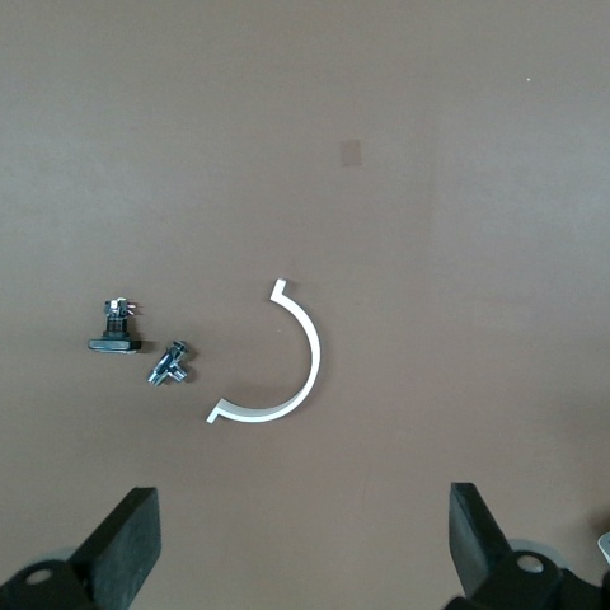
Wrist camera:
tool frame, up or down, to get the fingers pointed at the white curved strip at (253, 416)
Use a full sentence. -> In the gripper's frame, pointing straight at the white curved strip at (253, 416) requires the gripper to move down.
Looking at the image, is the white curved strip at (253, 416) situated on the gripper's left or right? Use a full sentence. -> To reach the white curved strip at (253, 416), the hand has to go left.
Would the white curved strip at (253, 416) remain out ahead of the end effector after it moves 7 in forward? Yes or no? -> yes
